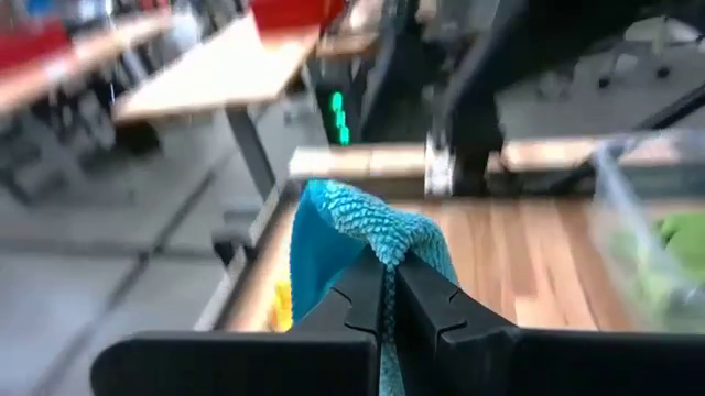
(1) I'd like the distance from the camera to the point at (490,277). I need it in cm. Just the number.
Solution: 51.5
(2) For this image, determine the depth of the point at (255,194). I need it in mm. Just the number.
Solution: 2343
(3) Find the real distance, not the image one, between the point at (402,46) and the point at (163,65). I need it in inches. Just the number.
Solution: 150.0
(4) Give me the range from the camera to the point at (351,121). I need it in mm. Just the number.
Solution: 2256
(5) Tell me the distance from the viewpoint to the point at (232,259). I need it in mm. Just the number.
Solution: 639
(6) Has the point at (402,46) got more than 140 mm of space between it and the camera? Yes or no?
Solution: Yes.
